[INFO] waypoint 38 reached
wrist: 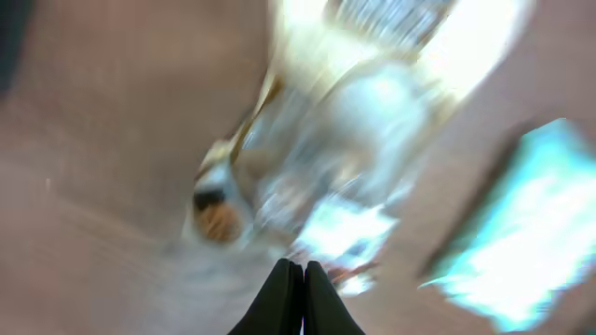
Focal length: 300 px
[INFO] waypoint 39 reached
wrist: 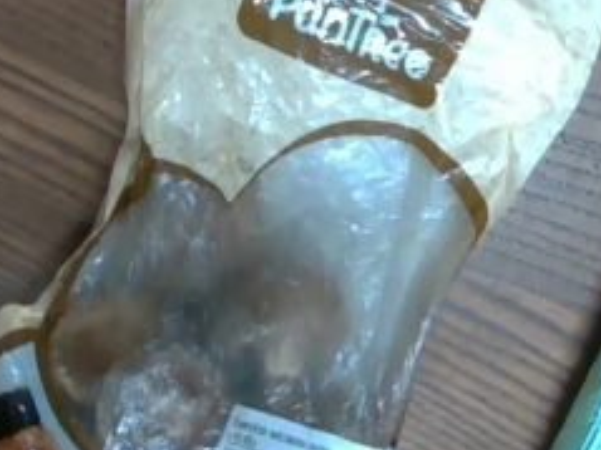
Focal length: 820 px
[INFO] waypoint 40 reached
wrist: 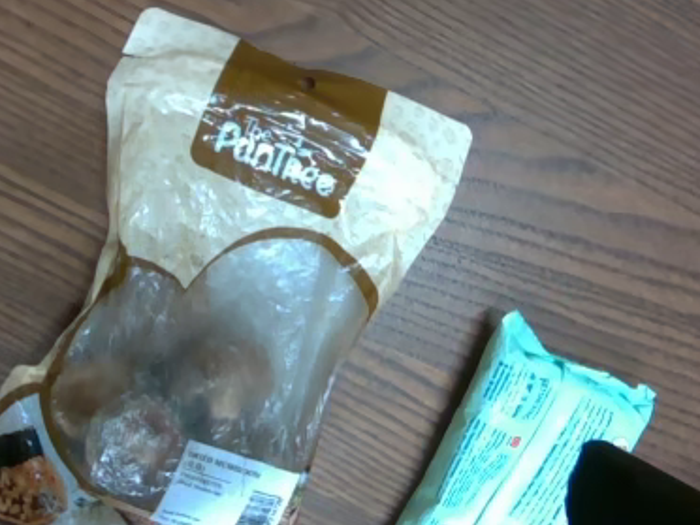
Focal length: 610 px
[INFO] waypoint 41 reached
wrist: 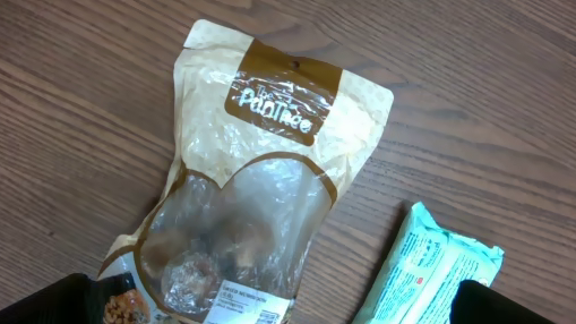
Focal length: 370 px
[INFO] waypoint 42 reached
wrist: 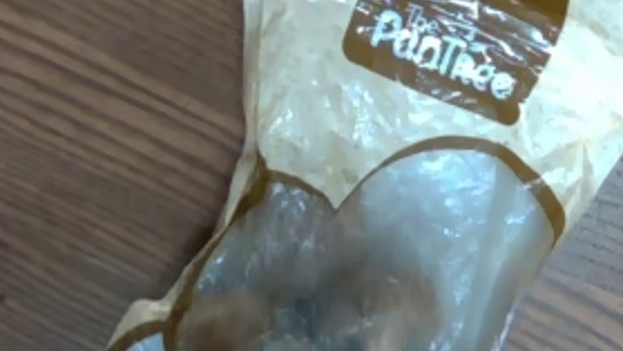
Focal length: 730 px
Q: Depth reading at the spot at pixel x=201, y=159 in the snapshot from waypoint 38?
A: 21.8 cm
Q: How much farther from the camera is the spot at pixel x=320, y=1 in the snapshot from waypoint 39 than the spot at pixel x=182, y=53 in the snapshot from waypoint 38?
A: 3.8 cm
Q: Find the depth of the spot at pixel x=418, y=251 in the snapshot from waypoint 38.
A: 22.2 cm
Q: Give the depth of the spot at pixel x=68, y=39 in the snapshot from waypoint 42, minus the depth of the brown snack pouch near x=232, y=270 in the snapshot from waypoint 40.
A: 4.0 cm
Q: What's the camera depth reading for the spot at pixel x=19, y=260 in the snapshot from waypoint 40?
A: 24.9 cm
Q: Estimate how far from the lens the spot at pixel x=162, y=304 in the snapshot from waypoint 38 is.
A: 24.3 cm
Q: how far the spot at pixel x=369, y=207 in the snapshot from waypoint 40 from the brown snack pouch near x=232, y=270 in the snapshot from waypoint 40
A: 6.5 cm
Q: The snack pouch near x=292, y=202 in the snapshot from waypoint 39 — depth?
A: 24.7 cm
